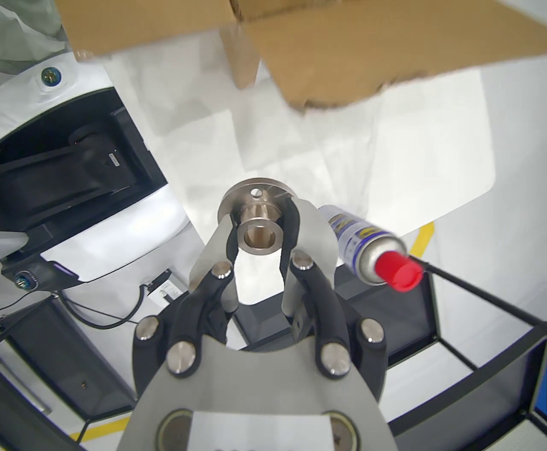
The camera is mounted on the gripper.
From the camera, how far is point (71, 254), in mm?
I'd say 557mm.
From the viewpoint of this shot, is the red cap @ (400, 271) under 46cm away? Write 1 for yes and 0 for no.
1
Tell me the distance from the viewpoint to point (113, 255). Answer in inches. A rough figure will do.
I'd say 23in.
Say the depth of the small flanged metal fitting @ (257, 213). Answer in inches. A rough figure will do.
About 5in.
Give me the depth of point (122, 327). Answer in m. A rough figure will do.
0.99m or so.
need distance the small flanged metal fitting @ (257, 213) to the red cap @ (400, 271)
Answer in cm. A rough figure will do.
About 16cm, straight-line.
